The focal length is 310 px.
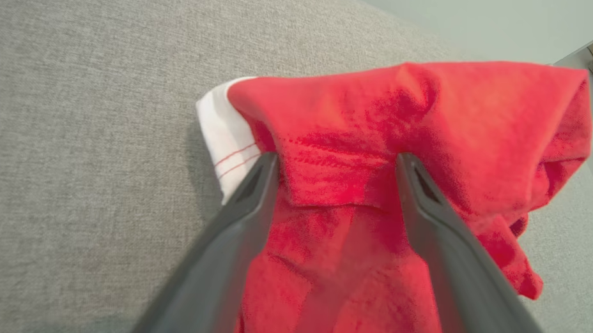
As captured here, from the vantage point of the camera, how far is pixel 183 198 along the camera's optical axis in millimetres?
140

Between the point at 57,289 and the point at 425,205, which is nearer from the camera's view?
the point at 425,205

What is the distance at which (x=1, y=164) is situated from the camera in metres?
0.117

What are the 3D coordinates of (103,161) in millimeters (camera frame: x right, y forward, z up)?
(-77, 131, 2)

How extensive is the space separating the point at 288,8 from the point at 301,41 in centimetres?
2.9

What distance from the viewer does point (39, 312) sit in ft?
0.357

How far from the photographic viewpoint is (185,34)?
169 mm

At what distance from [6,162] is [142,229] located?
0.052m

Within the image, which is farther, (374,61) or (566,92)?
(374,61)

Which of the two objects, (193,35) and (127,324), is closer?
(127,324)

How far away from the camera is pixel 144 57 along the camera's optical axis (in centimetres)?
15.5

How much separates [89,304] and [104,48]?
0.109 metres

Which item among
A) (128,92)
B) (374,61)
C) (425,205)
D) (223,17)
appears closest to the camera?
(425,205)

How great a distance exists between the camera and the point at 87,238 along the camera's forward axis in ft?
0.396

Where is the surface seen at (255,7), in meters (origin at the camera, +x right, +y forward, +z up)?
(-0.027, 0.200, 0.104)

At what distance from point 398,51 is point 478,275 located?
252 millimetres

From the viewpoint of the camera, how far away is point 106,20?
15.3cm

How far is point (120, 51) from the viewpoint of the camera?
15.0 centimetres

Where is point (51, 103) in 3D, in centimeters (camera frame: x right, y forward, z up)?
(-9.8, 13.0, 2.5)

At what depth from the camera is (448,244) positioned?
7.4cm

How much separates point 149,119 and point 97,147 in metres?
0.023

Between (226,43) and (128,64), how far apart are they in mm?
53

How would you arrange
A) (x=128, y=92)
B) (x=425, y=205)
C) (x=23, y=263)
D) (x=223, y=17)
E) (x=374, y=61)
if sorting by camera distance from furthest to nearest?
(x=374, y=61) > (x=223, y=17) > (x=128, y=92) > (x=23, y=263) > (x=425, y=205)
